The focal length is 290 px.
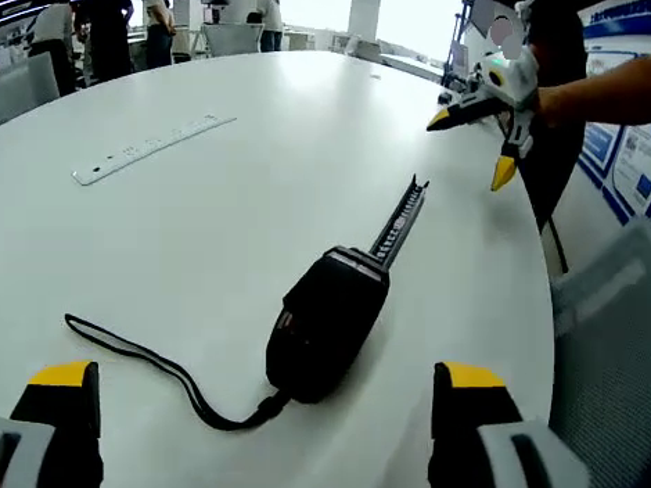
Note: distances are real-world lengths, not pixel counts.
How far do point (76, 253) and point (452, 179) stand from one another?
539 millimetres

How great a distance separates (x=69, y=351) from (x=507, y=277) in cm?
43.5

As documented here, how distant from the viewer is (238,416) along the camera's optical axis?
14.9 cm

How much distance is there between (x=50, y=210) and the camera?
0.704 feet

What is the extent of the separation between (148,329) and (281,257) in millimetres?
126

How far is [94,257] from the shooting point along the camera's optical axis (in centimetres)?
19.6

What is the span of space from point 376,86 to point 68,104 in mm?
997

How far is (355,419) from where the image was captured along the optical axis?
16.5 cm

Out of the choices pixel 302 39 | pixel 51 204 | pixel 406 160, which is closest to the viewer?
pixel 51 204

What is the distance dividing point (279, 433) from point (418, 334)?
134 mm

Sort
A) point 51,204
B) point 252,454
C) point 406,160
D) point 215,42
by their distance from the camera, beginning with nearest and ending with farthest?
point 252,454, point 51,204, point 406,160, point 215,42

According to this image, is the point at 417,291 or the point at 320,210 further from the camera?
the point at 320,210

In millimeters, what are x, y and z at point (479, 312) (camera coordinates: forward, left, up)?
(257, -156, -68)

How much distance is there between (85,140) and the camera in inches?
12.97

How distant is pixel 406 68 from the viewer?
2.478m

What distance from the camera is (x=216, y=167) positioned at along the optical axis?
0.336 meters

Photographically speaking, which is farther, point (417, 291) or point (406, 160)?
point (406, 160)

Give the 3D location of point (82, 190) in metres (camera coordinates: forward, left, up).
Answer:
(0.249, 0.279, 0.060)

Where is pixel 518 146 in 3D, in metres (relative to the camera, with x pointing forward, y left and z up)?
(0.343, -0.289, 0.134)

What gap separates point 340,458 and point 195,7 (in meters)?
6.080

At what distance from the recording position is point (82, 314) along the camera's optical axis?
15.8 cm

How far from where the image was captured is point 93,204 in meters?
0.239
